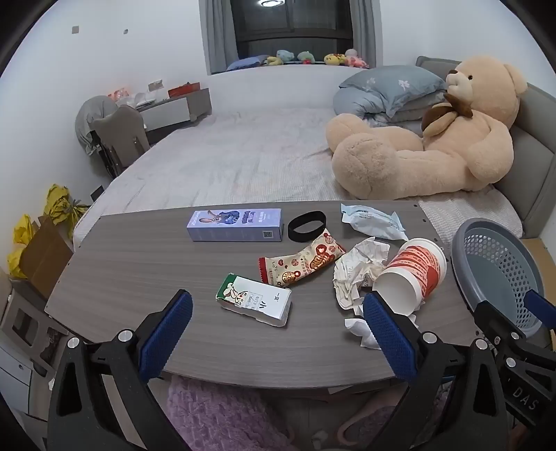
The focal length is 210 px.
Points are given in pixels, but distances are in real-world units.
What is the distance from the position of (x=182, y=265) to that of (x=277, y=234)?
0.153 m

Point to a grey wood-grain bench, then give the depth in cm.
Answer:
[145, 274], 29.2 cm

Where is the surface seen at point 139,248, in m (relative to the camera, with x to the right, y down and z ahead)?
(-0.260, 0.030, 0.336)

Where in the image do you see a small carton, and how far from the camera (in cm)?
(255, 301), 22.4 cm

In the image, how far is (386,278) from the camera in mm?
183

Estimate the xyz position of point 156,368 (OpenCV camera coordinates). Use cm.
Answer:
(-4.8, 5.4, 6.1)

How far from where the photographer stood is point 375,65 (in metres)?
1.285

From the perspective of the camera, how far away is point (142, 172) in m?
0.830

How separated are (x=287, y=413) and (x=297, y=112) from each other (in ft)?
5.722

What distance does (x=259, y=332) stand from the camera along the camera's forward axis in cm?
22.3

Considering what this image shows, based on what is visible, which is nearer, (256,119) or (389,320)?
(389,320)

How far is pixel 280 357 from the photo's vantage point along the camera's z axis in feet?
0.654

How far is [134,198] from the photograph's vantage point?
2.185 feet

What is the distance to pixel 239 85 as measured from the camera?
144.3cm

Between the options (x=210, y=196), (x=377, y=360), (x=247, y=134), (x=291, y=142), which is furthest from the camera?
(x=247, y=134)

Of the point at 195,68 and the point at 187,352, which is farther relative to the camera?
the point at 195,68

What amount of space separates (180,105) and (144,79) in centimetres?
77.5

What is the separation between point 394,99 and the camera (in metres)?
0.799

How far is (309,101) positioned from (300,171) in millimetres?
1214
